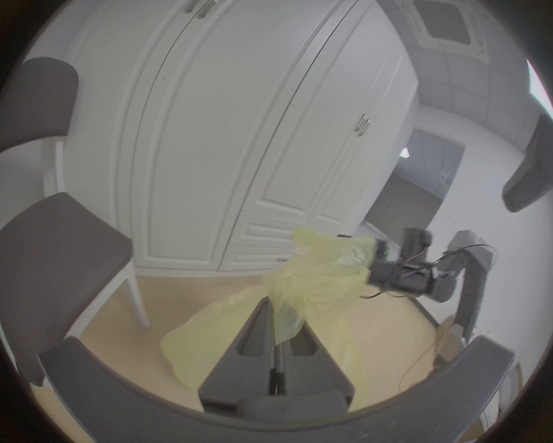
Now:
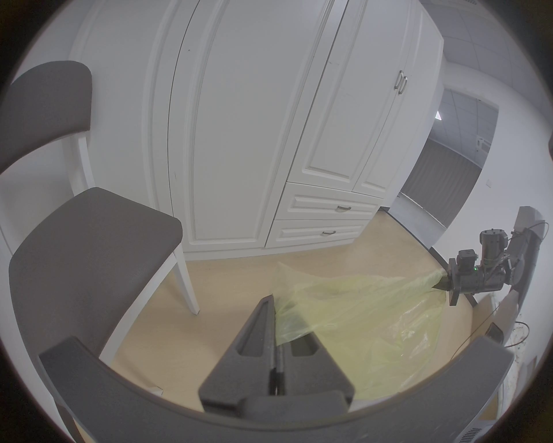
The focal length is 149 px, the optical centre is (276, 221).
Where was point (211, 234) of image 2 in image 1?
[166, 253]
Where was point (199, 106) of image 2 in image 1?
[165, 133]
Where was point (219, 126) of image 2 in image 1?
[180, 154]
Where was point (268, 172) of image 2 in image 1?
[223, 201]
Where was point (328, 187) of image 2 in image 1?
[282, 218]
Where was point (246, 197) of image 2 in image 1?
[201, 222]
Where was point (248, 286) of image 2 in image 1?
[198, 306]
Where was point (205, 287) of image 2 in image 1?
[156, 304]
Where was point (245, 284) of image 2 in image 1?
[196, 304]
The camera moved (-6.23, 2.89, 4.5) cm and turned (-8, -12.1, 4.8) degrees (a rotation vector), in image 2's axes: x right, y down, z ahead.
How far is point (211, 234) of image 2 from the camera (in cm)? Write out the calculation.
Match in image 1: (166, 253)
Lens distortion: too large to triangulate
Depth by eye ≈ 58.8 cm
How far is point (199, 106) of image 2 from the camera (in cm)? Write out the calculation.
Match in image 1: (165, 133)
Lens distortion: too large to triangulate
Depth by eye ≈ 29.8 cm
